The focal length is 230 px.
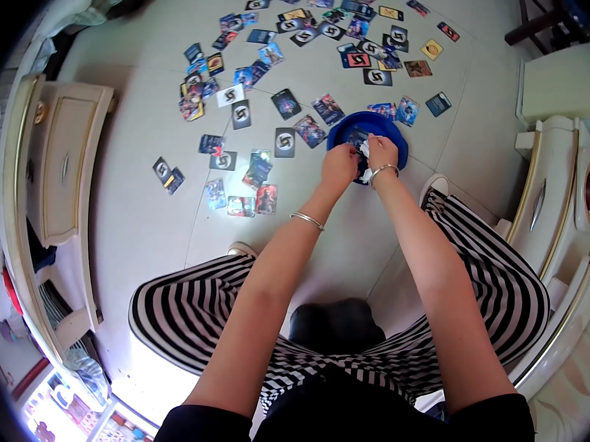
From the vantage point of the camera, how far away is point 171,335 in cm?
26.9

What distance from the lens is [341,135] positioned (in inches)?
20.86

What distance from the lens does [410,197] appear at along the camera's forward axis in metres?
0.34

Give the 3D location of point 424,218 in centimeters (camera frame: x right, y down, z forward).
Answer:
(19.4, -0.4, 30.0)

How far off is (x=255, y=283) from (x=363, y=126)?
49.6cm

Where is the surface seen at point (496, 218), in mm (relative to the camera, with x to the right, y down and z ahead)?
(675, -15, 540)

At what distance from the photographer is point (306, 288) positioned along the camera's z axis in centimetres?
64.7

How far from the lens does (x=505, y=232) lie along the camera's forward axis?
459 millimetres

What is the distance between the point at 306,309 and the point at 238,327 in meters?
0.44

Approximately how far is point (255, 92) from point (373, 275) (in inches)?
25.43

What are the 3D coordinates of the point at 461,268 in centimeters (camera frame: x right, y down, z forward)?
(21.1, 6.0, 22.7)

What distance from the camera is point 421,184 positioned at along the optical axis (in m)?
0.58

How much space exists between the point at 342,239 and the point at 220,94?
56.0cm

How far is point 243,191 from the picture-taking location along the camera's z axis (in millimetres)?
631

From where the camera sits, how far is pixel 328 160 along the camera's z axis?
403 millimetres

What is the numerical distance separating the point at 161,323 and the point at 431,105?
80.4 centimetres

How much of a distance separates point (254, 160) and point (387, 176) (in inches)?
14.72

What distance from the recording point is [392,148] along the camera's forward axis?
400 millimetres
